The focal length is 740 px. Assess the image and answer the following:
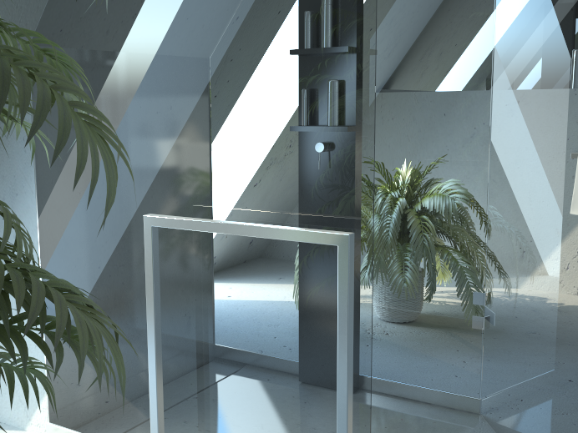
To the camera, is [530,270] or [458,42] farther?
[458,42]

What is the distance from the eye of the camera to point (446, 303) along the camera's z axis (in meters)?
2.84

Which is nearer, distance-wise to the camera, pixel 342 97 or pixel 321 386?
pixel 342 97

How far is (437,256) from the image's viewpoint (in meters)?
2.83

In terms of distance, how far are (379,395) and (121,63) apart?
5.50 feet

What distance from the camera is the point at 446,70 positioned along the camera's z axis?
2718 mm

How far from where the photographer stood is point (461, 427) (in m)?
2.72

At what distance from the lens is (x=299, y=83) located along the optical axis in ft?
6.20

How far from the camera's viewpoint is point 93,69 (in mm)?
2238

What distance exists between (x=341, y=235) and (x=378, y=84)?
1258 millimetres

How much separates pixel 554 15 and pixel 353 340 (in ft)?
3.59

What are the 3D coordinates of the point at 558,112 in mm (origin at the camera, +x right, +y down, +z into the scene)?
(757, -294, 2140)

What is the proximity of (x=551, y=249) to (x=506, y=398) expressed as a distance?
639mm

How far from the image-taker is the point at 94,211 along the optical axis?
91.1 inches

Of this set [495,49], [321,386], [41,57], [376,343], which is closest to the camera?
[41,57]

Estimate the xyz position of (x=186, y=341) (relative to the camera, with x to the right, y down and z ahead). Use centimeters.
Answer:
(-31, 37, 219)

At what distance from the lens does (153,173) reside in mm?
2173

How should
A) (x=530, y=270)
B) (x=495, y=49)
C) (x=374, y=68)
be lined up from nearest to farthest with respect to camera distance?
(x=374, y=68), (x=530, y=270), (x=495, y=49)

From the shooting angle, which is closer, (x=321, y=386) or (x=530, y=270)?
(x=321, y=386)

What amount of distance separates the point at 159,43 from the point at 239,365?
0.95m

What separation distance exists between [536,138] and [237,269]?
0.99 metres

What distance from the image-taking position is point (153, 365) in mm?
2100

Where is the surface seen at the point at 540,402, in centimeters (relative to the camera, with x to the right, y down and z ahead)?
(76, 56, 229)
